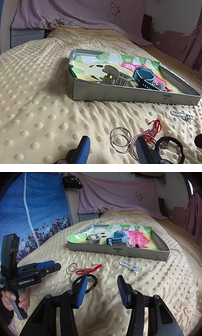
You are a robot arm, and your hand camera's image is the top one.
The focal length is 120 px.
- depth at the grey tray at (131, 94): 8 in
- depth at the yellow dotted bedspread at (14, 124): 5 in
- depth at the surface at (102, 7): 59 in
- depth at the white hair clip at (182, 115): 8 in
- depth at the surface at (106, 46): 30 in
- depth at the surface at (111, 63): 16 in
